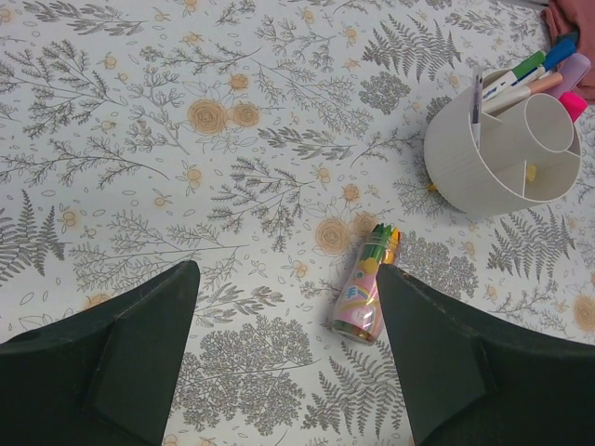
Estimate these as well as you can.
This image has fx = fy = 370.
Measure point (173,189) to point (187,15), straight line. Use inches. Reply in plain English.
About 7.8 inches, straight-line.
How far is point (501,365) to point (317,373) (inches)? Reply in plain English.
About 12.6 inches apart.
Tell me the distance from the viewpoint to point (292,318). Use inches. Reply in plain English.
That's 14.3 inches.
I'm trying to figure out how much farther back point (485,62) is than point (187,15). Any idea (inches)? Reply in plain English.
By about 4.6 inches.
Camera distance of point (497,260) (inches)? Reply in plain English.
Close to 17.7 inches.
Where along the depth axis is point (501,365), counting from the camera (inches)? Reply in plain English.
2.5 inches from the camera.
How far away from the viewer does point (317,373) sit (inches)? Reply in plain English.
It's about 14.1 inches away.
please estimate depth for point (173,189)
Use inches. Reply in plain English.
About 13.9 inches from the camera.
